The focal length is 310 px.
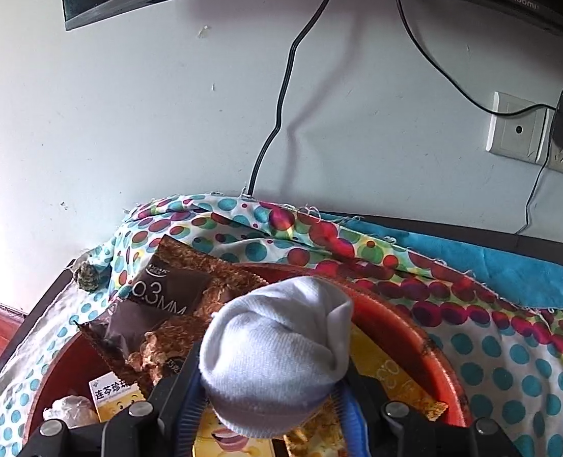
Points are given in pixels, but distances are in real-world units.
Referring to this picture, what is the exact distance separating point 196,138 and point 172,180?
8.4 centimetres

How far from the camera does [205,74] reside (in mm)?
366

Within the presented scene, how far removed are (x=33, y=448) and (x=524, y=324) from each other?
0.393m

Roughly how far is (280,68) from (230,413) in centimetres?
36.9

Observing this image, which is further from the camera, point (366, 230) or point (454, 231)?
point (454, 231)

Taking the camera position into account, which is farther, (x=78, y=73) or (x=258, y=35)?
(x=78, y=73)

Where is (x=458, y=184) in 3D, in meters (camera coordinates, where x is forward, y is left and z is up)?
(0.384, -0.246, 0.067)

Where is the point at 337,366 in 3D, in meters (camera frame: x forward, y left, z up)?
(0.088, -0.018, -0.041)

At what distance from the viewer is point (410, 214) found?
424 mm

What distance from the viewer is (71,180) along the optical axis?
49.7cm

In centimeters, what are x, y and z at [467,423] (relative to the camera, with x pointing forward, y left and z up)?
(14.8, -12.5, -12.2)

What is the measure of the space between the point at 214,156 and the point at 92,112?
22.6 cm

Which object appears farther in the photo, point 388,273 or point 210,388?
point 388,273

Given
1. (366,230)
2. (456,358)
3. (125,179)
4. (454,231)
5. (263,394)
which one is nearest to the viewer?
(263,394)

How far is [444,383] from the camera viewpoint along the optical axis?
182 millimetres

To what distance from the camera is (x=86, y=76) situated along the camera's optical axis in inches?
14.92

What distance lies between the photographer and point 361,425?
0.220ft

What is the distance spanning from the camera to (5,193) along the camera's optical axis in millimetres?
550

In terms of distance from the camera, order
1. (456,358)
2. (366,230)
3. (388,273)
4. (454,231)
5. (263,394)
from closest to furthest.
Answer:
(263,394) < (456,358) < (388,273) < (366,230) < (454,231)

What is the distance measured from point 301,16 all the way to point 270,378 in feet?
1.223

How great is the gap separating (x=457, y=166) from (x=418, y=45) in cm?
16.8

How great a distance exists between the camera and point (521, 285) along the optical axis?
0.301m

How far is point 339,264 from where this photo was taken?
332 millimetres
